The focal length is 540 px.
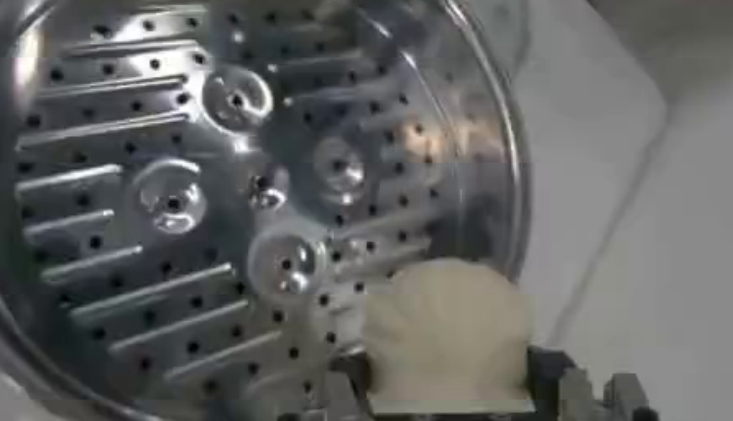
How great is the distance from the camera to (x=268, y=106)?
1.173 feet

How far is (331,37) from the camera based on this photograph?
382mm

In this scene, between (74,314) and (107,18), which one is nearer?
(74,314)

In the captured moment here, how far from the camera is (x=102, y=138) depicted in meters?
0.320

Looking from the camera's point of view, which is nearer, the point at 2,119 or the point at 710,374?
the point at 2,119

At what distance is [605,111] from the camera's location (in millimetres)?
654

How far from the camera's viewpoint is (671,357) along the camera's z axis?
0.388m

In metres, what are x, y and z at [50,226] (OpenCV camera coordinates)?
(-0.167, 0.009, 0.302)

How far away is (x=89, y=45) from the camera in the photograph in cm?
33.0

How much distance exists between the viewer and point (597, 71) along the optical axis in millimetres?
664

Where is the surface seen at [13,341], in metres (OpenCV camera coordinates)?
(-0.154, 0.058, 0.248)

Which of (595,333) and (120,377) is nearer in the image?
(120,377)

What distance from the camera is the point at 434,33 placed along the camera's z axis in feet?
1.185

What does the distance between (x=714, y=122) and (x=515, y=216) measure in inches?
13.05

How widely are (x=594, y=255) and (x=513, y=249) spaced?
0.994 feet

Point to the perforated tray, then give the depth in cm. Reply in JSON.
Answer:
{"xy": [175, 206], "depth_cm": 32.4}

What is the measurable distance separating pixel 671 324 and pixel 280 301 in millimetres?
311

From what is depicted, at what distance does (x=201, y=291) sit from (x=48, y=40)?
163 millimetres
